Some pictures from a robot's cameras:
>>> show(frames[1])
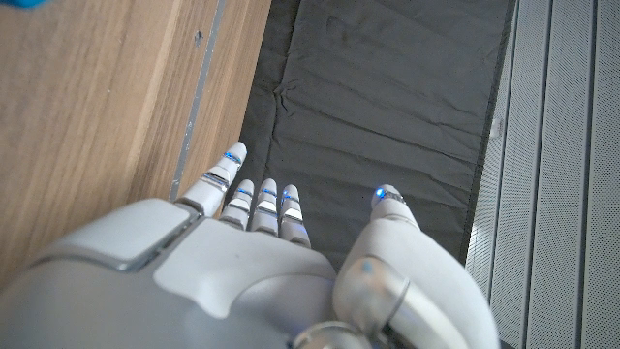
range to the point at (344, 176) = 67.7 centimetres
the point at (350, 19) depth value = 69.1 centimetres
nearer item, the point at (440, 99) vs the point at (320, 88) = the point at (320, 88)
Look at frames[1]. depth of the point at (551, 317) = 104.2 centimetres
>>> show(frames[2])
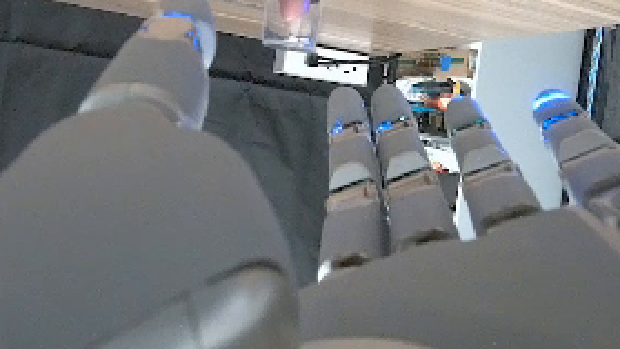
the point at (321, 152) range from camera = 93.4 centimetres
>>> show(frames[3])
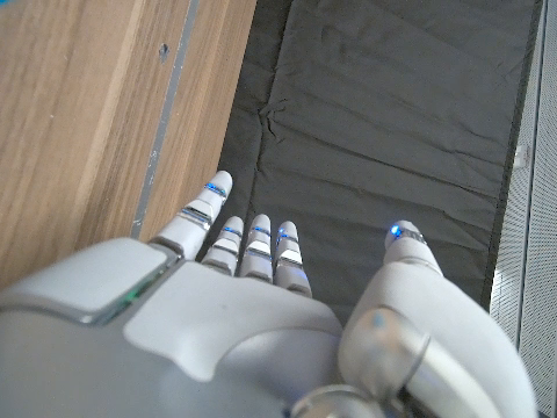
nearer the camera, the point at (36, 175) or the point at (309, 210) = the point at (36, 175)
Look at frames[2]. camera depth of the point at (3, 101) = 77.4 centimetres
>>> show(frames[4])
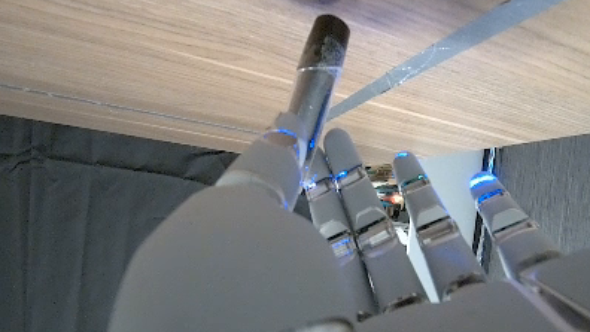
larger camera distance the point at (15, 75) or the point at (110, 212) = the point at (110, 212)
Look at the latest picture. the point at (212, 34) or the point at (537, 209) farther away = the point at (537, 209)
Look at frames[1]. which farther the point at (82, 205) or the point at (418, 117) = the point at (418, 117)
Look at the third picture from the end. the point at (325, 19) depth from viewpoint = 52.8 centimetres
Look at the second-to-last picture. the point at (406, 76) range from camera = 71.9 centimetres
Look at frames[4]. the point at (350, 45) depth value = 21.6 centimetres
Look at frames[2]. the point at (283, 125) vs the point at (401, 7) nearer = the point at (401, 7)
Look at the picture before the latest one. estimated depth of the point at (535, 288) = 117.9 centimetres
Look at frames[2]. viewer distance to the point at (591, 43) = 178.7 centimetres
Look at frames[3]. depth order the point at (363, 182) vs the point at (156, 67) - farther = the point at (363, 182)
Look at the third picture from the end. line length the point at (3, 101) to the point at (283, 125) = 46.6 centimetres
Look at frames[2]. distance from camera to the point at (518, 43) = 174.0 centimetres
